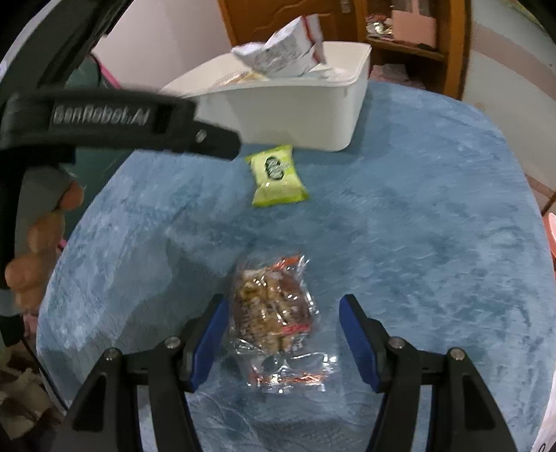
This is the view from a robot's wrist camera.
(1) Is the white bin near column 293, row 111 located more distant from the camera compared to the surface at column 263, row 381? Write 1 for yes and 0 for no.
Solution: 1
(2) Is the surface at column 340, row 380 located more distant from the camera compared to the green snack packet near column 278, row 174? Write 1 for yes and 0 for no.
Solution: 0
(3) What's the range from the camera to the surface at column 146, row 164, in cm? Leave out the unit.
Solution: 30.8
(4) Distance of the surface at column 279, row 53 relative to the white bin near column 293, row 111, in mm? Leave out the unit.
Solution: 86
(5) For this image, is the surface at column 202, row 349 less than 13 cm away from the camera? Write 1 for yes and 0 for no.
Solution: 1
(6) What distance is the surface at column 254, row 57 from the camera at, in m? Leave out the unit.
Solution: 0.204
